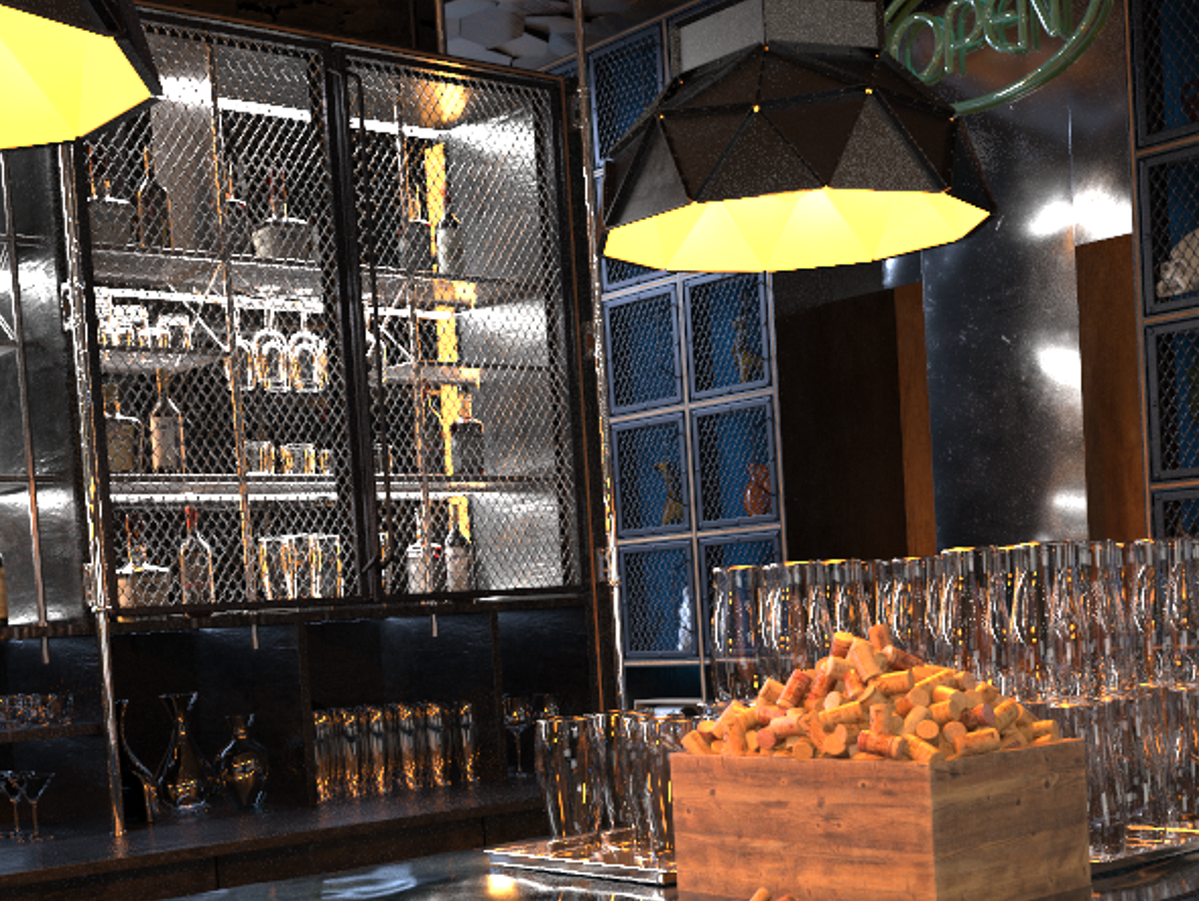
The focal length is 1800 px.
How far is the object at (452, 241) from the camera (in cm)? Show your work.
Edges: (446, 191), (452, 280)
Physical size ≈ 26.4 cm
Apparent size = √((452 - 446)² + (280 - 191)²) = 89 px
Depth = focal length × physical size / apparent size = 1800 × 26.4 / 89 = 533.9 cm
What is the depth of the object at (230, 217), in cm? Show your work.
Edges: (225, 163), (223, 253)
Physical size ≈ 24.0 cm
Apparent size = √((225 - 223)² + (253 - 163)²) = 90 px
Depth = focal length × physical size / apparent size = 1800 × 24.0 / 90 = 480.0 cm
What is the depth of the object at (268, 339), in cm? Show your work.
Edges: (267, 297), (269, 391)
Physical size ≈ 25.0 cm
Apparent size = √((269 - 267)² + (391 - 297)²) = 94 px
Depth = focal length × physical size / apparent size = 1800 × 25.0 / 94 = 478.7 cm
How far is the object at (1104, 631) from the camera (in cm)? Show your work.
Edges: (1099, 540), (1111, 702)
Physical size ≈ 21.9 cm
Apparent size = √((1111 - 1099)² + (702 - 540)²) = 162 px
Depth = focal length × physical size / apparent size = 1800 × 21.9 / 162 = 243.3 cm
